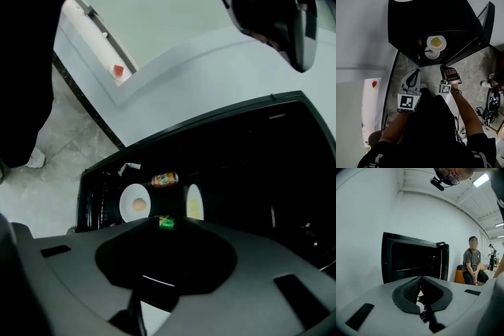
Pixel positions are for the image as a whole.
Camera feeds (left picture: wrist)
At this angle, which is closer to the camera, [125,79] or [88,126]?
[125,79]

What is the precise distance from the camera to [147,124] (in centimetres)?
68.4

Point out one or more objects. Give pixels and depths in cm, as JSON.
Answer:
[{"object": "orange-labelled bottle", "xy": [164, 179], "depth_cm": 44.9}]

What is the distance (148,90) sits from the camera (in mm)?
521

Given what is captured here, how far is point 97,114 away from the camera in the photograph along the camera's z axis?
669 mm

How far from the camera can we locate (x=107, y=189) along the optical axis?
0.649 m

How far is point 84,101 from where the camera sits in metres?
0.588

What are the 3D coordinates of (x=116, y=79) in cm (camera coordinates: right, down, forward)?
(-32.2, -54.3, 48.2)

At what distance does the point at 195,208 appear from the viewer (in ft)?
0.909

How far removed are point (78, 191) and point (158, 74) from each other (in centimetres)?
83.1

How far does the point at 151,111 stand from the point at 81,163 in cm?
57.9

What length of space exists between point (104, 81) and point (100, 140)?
0.439 metres

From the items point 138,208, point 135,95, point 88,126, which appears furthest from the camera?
point 88,126

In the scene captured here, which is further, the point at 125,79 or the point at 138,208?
the point at 125,79

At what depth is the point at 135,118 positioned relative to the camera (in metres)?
0.666

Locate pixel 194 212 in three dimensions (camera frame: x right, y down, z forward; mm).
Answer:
(70, 119, 257)

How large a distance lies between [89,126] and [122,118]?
29.0 centimetres

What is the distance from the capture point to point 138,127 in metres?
0.709
